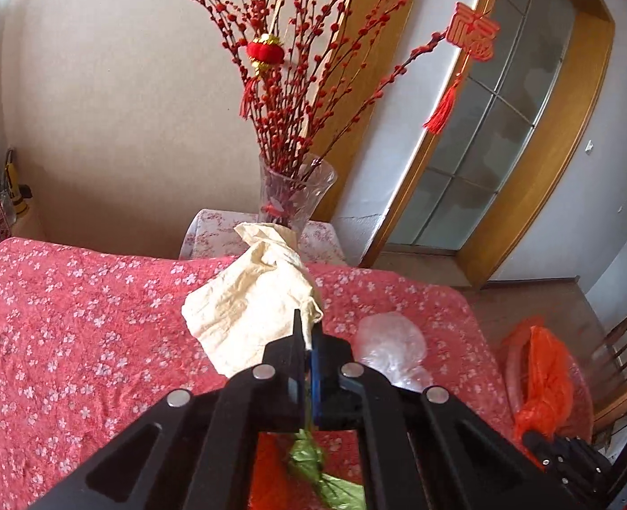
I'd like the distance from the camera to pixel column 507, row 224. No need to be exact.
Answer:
133 cm
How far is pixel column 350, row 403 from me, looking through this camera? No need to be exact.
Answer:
7 cm
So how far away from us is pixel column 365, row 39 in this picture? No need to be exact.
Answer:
51 cm
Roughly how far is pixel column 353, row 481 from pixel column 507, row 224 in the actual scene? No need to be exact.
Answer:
167 cm
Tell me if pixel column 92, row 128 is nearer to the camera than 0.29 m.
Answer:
no
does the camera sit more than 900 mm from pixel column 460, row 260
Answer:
yes
